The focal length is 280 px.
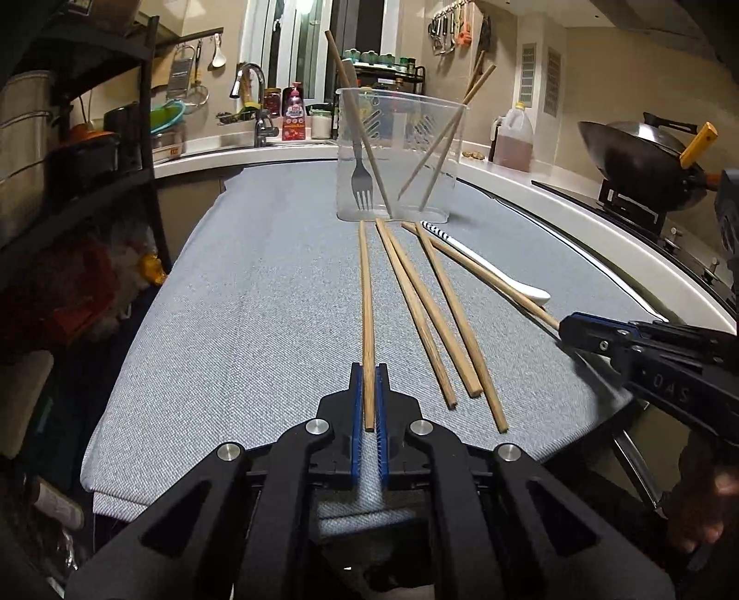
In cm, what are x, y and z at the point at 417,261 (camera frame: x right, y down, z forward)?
(4.1, -3.3, 24.2)

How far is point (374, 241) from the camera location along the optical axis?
0.273 metres

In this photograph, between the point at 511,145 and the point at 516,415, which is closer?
the point at 516,415

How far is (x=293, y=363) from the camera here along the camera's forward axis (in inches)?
5.37

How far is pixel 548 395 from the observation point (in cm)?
12.4

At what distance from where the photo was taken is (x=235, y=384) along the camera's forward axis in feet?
0.391

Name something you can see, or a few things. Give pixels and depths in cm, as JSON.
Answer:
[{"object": "fork", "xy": [360, 185], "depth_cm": 30.3}, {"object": "cup", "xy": [400, 153], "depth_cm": 28.7}, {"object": "grey mat", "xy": [259, 323], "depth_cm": 15.8}]

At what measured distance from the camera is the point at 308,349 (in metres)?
0.145

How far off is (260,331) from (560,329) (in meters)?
0.184

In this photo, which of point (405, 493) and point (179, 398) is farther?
point (179, 398)

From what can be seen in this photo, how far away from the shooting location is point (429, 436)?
7.4 cm

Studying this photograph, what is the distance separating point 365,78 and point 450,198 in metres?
1.108

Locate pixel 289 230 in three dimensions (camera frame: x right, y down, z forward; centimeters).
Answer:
(-8.4, -7.3, 28.3)

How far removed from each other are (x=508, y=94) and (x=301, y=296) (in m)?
1.153

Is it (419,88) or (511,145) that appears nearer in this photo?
(511,145)

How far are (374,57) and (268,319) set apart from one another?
1.294m

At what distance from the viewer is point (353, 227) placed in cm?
30.1

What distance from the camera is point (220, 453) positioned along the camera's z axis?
0.063 metres
